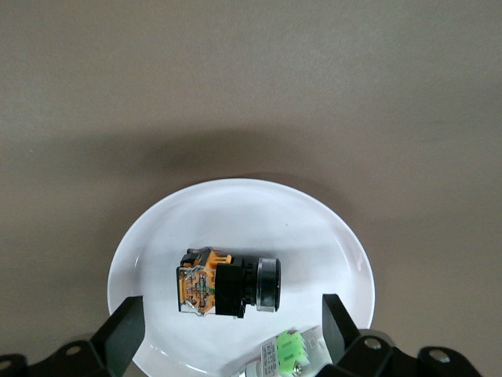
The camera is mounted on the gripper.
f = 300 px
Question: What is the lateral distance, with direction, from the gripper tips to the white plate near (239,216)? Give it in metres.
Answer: 0.002 m to the right

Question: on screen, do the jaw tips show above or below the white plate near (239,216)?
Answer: below

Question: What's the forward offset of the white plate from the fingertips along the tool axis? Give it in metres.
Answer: 0.050 m

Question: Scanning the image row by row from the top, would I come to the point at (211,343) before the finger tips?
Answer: no

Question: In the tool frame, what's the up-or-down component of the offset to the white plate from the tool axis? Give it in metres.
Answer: 0.036 m up

